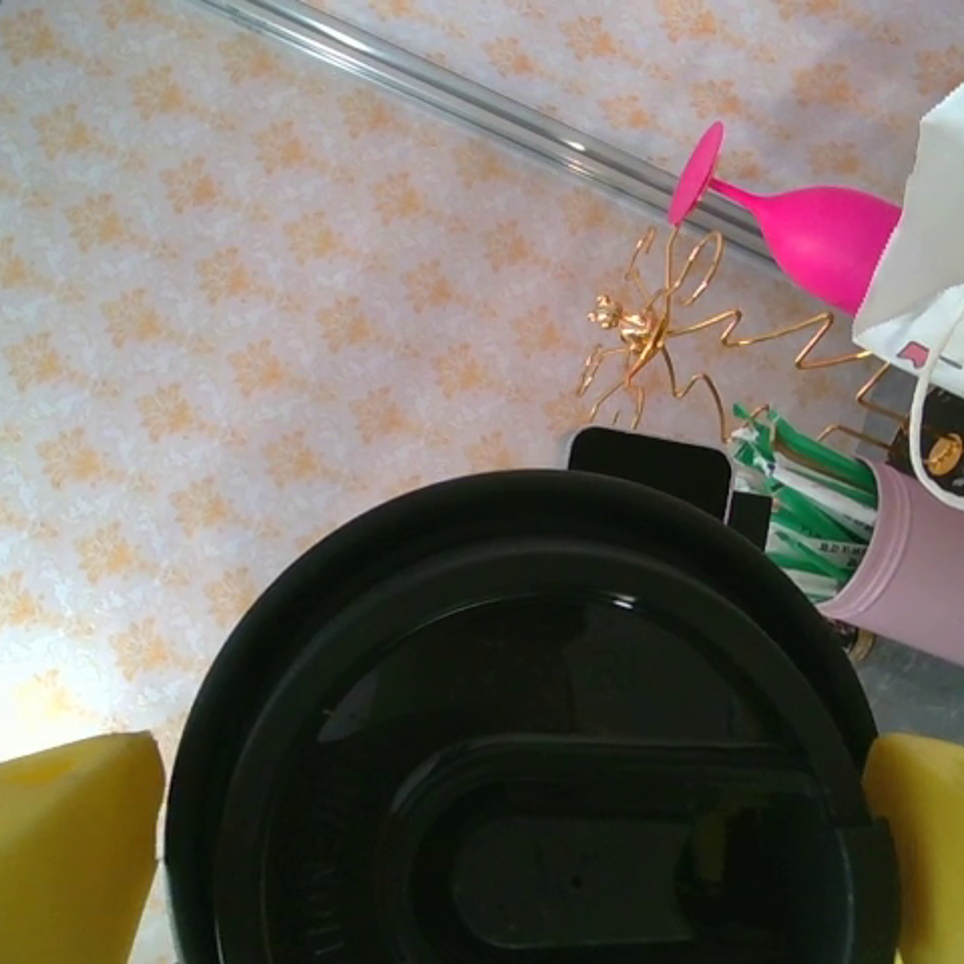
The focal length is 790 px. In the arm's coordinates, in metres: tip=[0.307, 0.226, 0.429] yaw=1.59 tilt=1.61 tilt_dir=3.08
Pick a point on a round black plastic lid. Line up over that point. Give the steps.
Round black plastic lid: pixel (547, 786)
Going straight down, the gripper lands at: (515, 770)
Error right in the picture: about 0.006 m
Error up in the picture: about -0.009 m
Picture right, in the arm's axes = (cos(yaw), sin(yaw)) = (cos(1.59), sin(1.59)) = (-0.019, 1.000)
Picture up, in the arm's axes = (-sin(yaw), cos(yaw)) = (-1.000, -0.019)
Move = error right * picture right + error up * picture up = 0.006 * (-0.019, 1.000) + (-0.009) * (-1.000, -0.019) = (0.009, 0.006) m
New position = tip + move = (0.307, 0.226) + (0.009, 0.006) = (0.316, 0.232) m
Distance to move = sqrt(0.009^2 + 0.006^2) = 0.011 m
Lined up before the move (within 0.02 m)? 0.011 < 0.02, so yes
